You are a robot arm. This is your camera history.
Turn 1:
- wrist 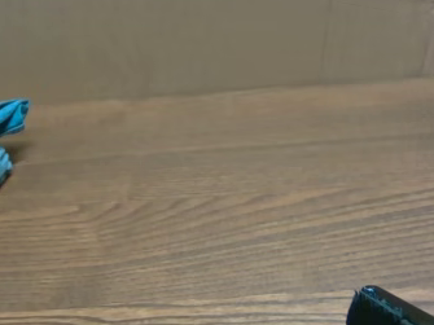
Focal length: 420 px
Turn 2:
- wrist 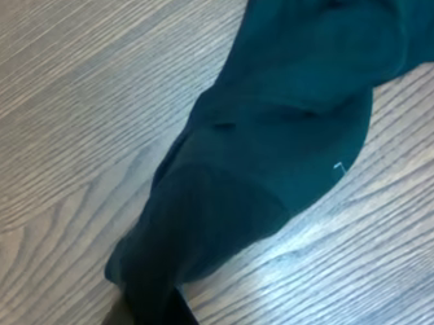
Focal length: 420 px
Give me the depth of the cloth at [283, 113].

32.7 centimeters from the camera.

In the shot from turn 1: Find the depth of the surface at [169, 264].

The depth is 33.1 centimeters.

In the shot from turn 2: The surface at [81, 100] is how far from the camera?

It's about 33.9 centimeters away.

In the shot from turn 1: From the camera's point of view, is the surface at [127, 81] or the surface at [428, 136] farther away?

I think the surface at [127, 81].

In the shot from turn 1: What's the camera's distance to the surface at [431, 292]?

Close to 31.7 centimeters.

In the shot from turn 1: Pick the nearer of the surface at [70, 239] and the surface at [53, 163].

The surface at [70, 239] sits closer.

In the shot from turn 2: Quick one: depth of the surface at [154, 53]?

Estimated at 34.5 centimeters.

